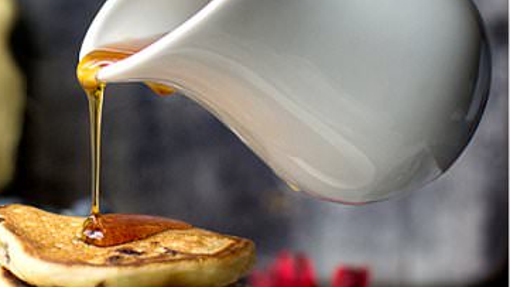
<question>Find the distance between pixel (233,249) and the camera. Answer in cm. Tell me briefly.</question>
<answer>I'd estimate 56.1 cm.</answer>
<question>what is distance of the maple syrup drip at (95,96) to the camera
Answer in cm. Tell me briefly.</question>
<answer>Looks like 58.3 cm.</answer>
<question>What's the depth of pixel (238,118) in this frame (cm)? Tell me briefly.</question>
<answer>56.2 cm, roughly.</answer>
